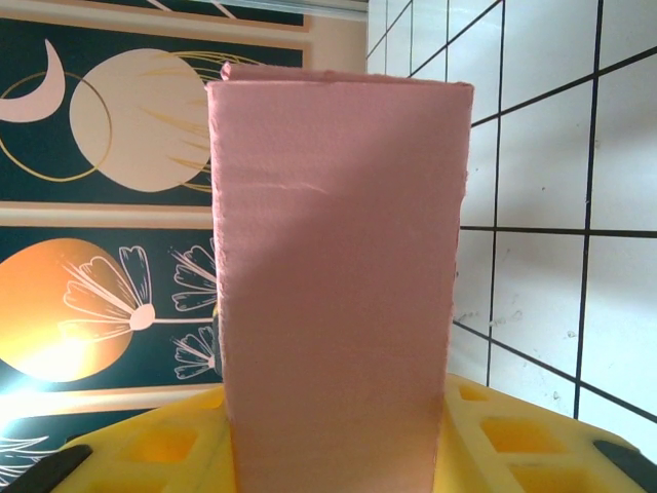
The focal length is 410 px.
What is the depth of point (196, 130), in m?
0.759
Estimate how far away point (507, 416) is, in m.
0.071
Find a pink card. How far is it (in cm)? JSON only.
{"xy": [339, 168], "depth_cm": 6.6}
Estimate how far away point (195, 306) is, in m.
0.783
